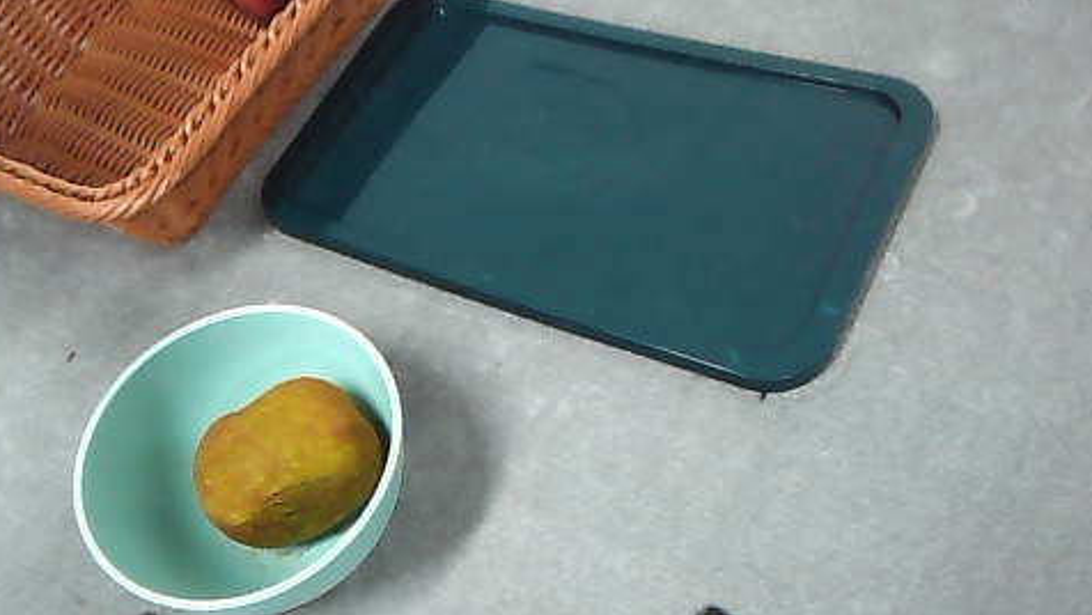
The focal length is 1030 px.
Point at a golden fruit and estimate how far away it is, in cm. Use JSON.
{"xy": [290, 460], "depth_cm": 36.5}
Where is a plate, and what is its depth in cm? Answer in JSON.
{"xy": [595, 170], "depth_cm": 45.5}
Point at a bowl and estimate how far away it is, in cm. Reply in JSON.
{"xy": [118, 515], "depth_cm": 37.5}
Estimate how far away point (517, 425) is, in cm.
40.5
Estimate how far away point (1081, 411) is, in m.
0.36
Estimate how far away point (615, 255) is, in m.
0.43
